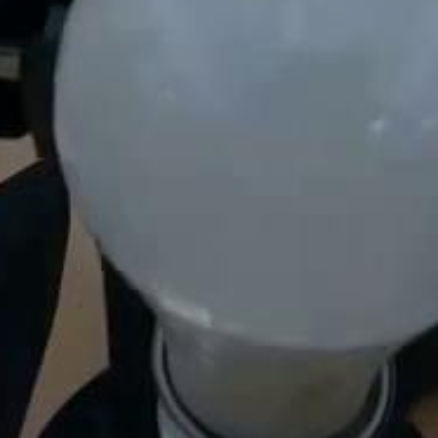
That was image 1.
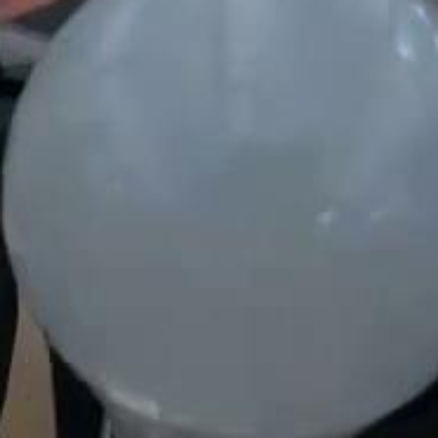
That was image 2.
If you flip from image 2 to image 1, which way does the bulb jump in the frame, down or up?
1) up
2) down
1
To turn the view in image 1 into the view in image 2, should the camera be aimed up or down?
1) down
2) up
2
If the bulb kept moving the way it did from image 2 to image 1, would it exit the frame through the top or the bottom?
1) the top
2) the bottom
1
